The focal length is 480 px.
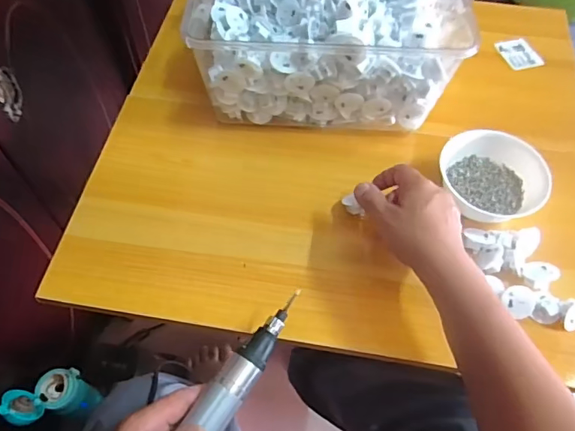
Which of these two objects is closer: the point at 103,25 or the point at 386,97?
the point at 386,97

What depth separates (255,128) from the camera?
627 mm

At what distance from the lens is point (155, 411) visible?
382 mm

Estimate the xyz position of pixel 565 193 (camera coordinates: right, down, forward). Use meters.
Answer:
(0.325, -0.025, 0.581)

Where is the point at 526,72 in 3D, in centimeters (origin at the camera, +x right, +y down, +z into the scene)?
(32.2, -19.2, 67.7)

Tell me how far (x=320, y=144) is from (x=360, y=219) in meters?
0.14

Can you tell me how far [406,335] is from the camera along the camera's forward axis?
0.47 m

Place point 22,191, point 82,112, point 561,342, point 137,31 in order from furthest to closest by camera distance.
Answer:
point 137,31
point 82,112
point 22,191
point 561,342

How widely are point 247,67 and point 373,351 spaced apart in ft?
1.05

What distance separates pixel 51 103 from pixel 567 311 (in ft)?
2.33

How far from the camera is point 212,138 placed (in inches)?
23.87

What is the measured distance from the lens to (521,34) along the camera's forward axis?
70.7 centimetres

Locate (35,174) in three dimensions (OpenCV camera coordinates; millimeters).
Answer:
(-367, -59, 690)

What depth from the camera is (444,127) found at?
2.232ft

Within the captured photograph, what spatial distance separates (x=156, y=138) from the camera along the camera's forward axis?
1.923ft

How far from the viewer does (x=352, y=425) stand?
0.61 metres

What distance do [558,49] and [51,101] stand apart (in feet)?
2.37

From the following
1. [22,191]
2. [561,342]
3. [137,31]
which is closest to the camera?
[561,342]

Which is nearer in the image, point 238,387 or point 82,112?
point 238,387

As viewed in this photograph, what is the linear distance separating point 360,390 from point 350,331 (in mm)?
173

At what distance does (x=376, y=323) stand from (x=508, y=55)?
448 mm

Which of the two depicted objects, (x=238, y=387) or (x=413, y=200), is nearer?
(x=238, y=387)

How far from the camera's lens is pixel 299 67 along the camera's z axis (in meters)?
0.52
